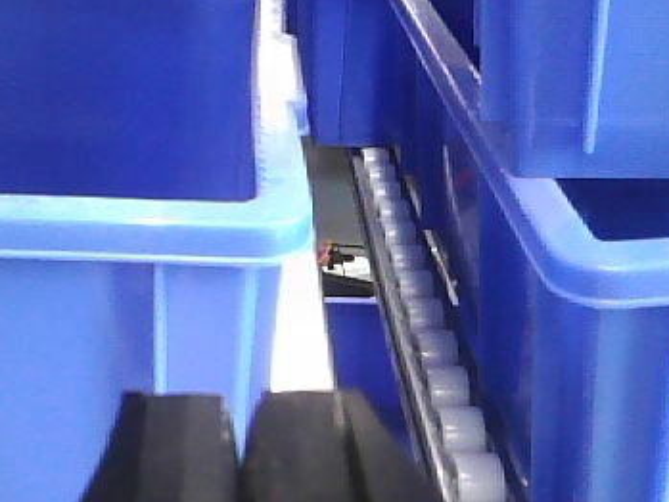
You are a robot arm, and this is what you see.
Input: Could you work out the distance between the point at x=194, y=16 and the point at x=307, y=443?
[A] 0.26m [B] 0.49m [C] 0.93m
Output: B
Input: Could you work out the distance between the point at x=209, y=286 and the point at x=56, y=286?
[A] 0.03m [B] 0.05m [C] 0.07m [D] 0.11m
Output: B
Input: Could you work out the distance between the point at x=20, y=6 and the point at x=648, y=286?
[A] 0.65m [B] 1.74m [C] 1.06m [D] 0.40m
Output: D
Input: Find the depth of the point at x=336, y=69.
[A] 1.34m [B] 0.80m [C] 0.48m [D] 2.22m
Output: B
